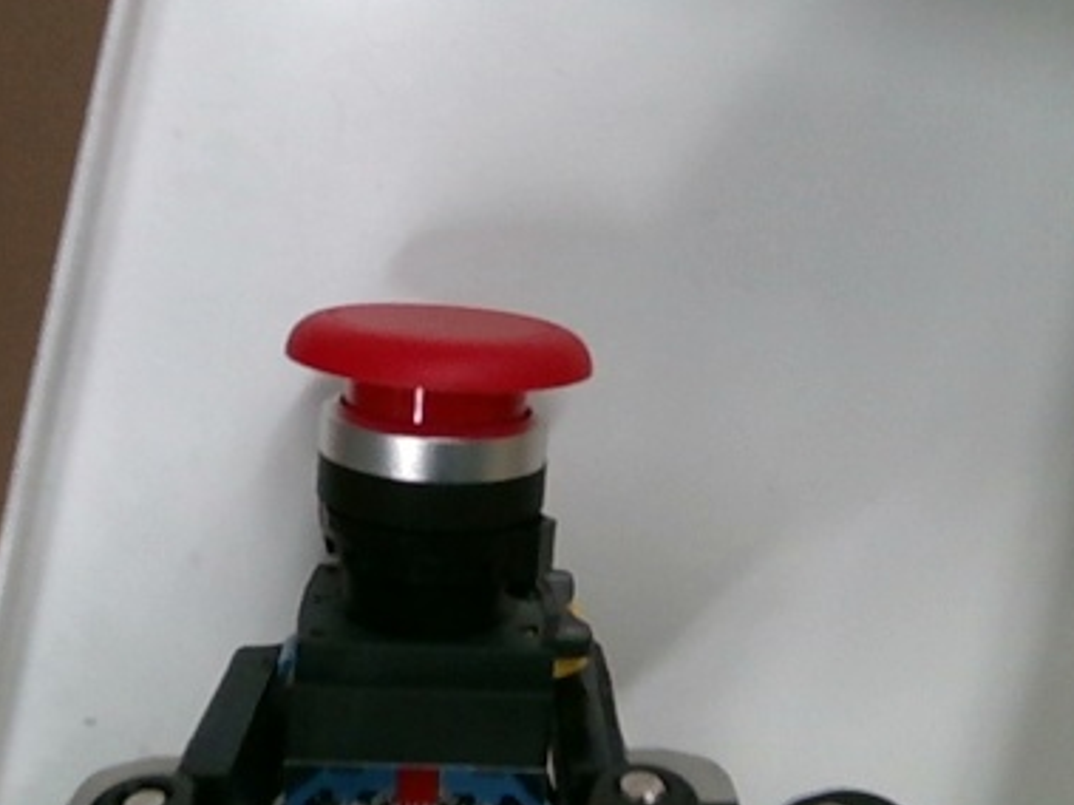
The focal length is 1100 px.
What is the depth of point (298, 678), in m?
0.132
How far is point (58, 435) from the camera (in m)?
0.164
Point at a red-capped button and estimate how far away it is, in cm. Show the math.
Pixel: (434, 369)
Edges: (318, 369), (590, 369)
Size in the image = 590 − 318 = 272 px
True size ≈ 3.4 cm
Depth = focal length × true size ÷ size in the image = 1100 × 3.4 ÷ 272 = 13.8 cm
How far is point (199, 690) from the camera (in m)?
0.170
